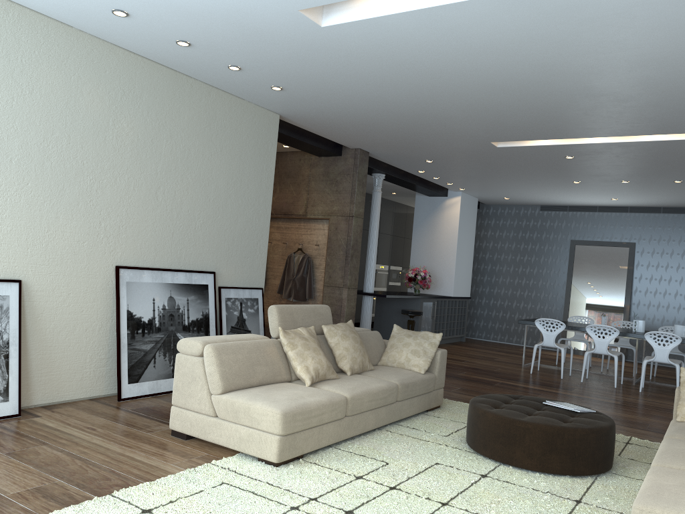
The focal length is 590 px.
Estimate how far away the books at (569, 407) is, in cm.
457.7
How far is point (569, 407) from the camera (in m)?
4.551
